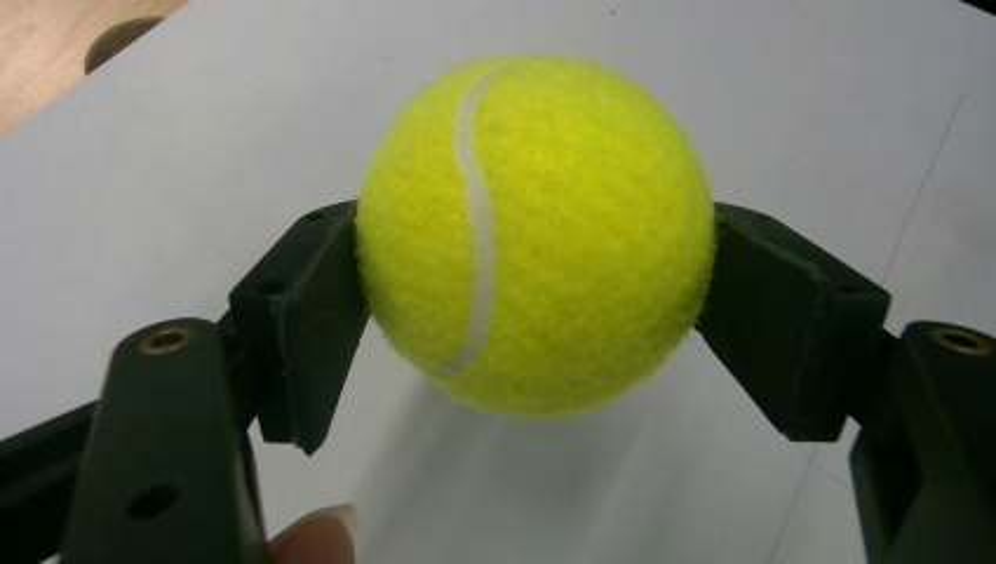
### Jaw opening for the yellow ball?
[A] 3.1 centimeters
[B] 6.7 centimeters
[B] 6.7 centimeters

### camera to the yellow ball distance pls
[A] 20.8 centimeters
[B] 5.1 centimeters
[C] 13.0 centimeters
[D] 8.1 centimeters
[D] 8.1 centimeters

